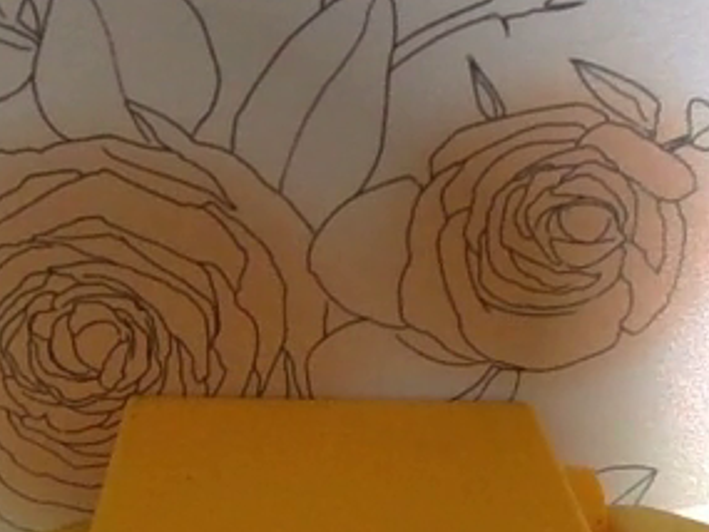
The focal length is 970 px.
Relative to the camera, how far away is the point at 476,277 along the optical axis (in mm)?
89

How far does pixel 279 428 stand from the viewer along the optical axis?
8.9 centimetres

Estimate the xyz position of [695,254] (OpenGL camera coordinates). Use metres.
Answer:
(0.032, 0.001, -0.090)

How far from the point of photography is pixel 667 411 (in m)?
0.097

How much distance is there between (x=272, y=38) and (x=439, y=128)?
0.016 metres

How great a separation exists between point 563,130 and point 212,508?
0.043 meters

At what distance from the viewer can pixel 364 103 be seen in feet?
0.270

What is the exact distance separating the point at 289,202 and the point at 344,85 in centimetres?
1.1

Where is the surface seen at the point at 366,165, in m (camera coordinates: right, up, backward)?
(0.001, 0.009, -0.084)

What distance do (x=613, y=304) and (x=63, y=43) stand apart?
0.055 m

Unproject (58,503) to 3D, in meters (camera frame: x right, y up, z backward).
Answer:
(-0.029, -0.023, -0.095)

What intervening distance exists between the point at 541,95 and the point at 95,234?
0.133ft

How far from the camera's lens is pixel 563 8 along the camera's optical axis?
0.080 m

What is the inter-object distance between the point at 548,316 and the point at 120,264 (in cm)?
4.0

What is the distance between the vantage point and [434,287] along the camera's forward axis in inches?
3.52

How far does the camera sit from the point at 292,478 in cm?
8.2

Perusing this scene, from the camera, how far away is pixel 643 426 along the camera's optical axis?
97 millimetres

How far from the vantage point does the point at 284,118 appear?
0.270ft
